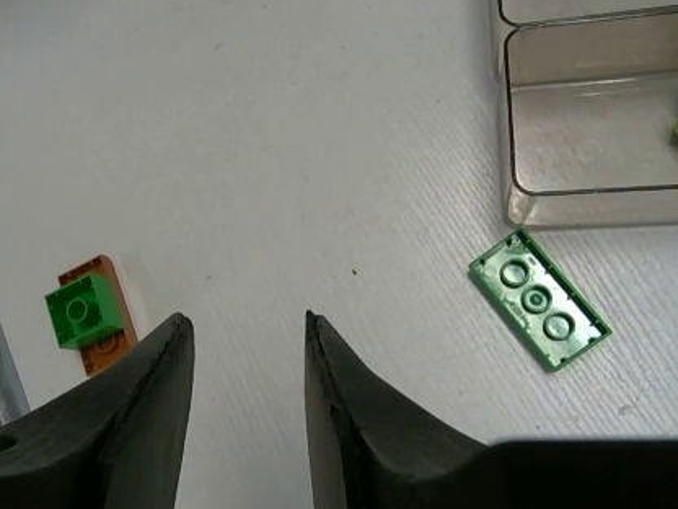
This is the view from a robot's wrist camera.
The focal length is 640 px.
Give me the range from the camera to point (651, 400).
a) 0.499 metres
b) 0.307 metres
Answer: b)
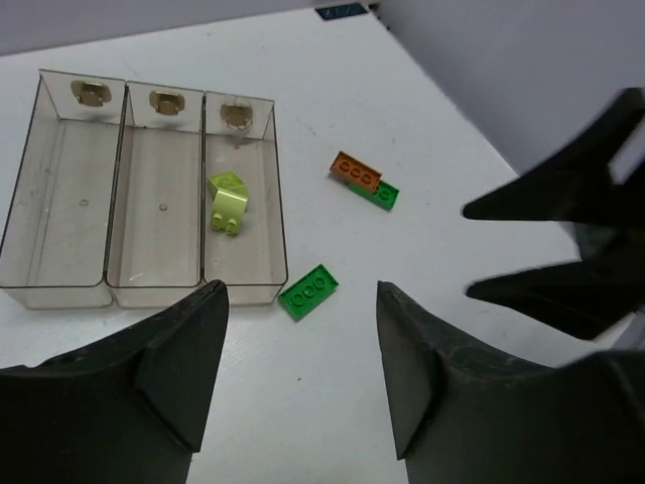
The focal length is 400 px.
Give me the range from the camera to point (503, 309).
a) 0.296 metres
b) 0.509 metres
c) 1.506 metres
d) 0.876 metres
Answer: b)
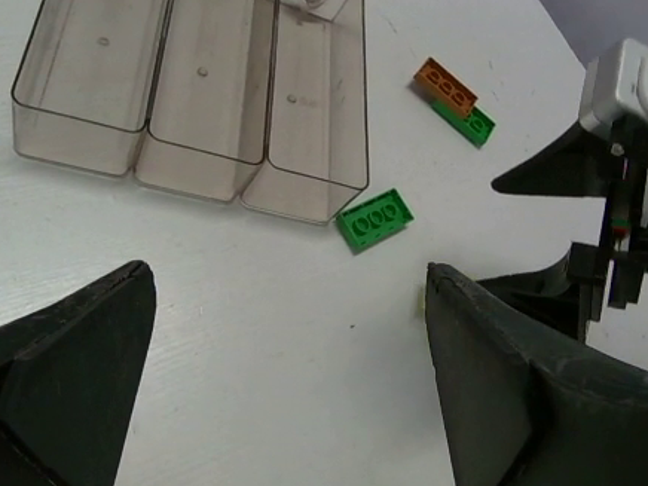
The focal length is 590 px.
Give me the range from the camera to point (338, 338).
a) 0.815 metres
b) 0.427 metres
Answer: b)
